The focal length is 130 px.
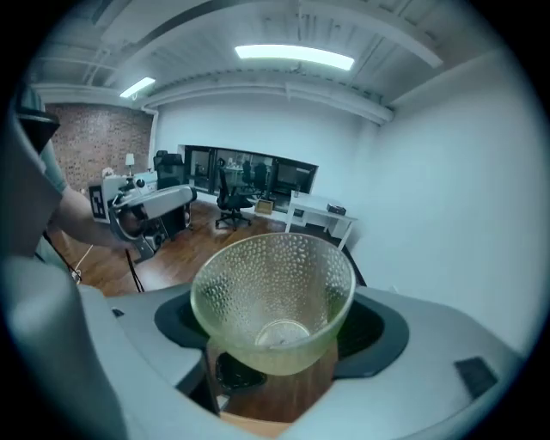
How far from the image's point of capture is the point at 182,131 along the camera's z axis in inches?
90.07

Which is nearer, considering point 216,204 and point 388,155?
point 388,155

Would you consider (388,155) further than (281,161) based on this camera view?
No

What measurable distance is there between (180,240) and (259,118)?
2362 mm

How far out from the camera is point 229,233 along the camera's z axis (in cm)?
191.9

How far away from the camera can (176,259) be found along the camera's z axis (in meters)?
1.237

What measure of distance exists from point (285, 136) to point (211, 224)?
197.0cm

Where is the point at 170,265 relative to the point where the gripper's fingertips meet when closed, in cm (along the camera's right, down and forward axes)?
(-111.6, 45.6, 103.1)

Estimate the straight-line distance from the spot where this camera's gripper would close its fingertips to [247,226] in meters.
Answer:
2.149

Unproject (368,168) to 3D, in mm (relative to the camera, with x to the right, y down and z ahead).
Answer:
(1444, -760, 1703)

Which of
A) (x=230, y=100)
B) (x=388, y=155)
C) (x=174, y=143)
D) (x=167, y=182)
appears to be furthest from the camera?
(x=174, y=143)

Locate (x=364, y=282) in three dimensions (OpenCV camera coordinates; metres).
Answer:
(1.108, 0.797, 1.329)

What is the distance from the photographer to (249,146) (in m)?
2.243

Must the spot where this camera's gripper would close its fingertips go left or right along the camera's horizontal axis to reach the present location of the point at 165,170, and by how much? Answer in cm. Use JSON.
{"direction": "left", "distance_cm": 141.9}

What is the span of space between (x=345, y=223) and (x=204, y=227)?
2.330 meters

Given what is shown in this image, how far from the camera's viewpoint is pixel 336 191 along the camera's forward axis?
87.81 inches

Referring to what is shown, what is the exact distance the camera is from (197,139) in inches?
91.95

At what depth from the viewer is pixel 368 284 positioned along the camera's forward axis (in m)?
1.254

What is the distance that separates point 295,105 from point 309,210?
1.842 metres

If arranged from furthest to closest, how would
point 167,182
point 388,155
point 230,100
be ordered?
point 230,100
point 167,182
point 388,155

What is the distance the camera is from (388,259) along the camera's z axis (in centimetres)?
104.8

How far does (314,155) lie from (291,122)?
0.700m

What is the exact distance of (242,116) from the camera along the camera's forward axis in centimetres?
202.0

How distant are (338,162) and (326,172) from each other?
256 millimetres

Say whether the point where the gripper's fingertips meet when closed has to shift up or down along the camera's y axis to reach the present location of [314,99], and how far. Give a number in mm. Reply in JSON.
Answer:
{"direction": "up", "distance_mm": 1676}

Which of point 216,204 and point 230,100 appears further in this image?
point 216,204

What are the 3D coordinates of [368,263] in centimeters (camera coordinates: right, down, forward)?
(115.4, 56.5, 136.8)
